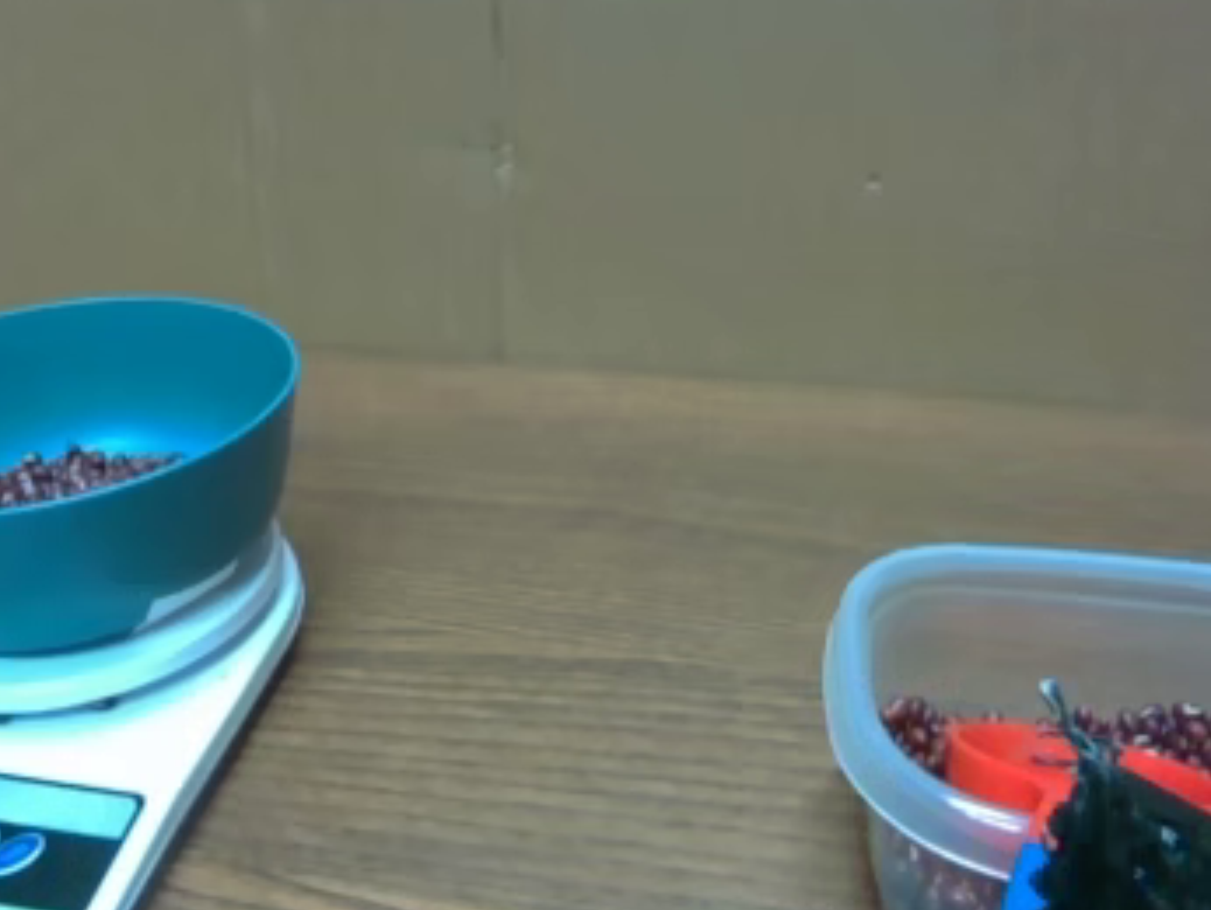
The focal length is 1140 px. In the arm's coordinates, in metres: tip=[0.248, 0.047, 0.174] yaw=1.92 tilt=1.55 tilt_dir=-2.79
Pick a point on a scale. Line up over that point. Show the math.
Scale: pixel (78, 736)
Where the gripper would land: below the picture
Offset right in the picture ~ -0.133 m
Offset up in the picture ~ 0.192 m
Picture right, in the arm's axes = (cos(yaw), sin(yaw)) = (cos(1.92), sin(1.92)) = (-0.342, 0.940)
Picture up, in the arm's axes = (-sin(yaw), cos(yaw)) = (-0.940, -0.342)
Move = offset right * picture right + offset up * picture up = -0.133 * (-0.342, 0.940) + 0.192 * (-0.940, -0.342) = (-0.135, -0.191) m
Goal = tip + move = (0.248, 0.047) + (-0.135, -0.191) = (0.113, -0.144) m
Length of the move = sqrt((-0.135)**2 + (-0.191)**2) = 0.234 m
Lined up before moving (within 0.02 m)? 0.234 >= 0.02, so no
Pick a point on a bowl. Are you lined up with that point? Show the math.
Bowl: pixel (134, 372)
Where the gripper would land: below the picture
Offset right in the picture ~ -0.155 m
Offset up in the picture ~ 0.344 m
Picture right, in the arm's axes = (cos(yaw), sin(yaw)) = (cos(1.92), sin(1.92)) = (-0.342, 0.940)
Picture up, in the arm's axes = (-sin(yaw), cos(yaw)) = (-0.940, -0.342)
Move = offset right * picture right + offset up * picture up = -0.155 * (-0.342, 0.940) + 0.344 * (-0.940, -0.342) = (-0.270, -0.263) m
Goal = tip + move = (0.248, 0.047) + (-0.270, -0.263) = (-0.022, -0.216) m
Length of the move = sqrt((-0.270)**2 + (-0.263)**2) = 0.377 m
Lined up (within 0.02 m)? 0.377 >= 0.02, so no
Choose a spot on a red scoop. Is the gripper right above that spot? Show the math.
Red scoop: pixel (1013, 761)
Where the gripper would land: below the picture
Offset right in the picture ~ 0.121 m
Offset up in the picture ~ 0.143 m
Picture right, in the arm's axes = (cos(yaw), sin(yaw)) = (cos(1.92), sin(1.92)) = (-0.342, 0.940)
Picture up, in the arm's axes = (-sin(yaw), cos(yaw)) = (-0.940, -0.342)
Move = offset right * picture right + offset up * picture up = 0.121 * (-0.342, 0.940) + 0.143 * (-0.940, -0.342) = (-0.176, 0.065) m
Goal = tip + move = (0.248, 0.047) + (-0.176, 0.065) = (0.072, 0.112) m
Length of the move = sqrt((-0.176)**2 + 0.065**2) = 0.188 m
Lined up (within 0.02 m)? 0.188 >= 0.02, so no
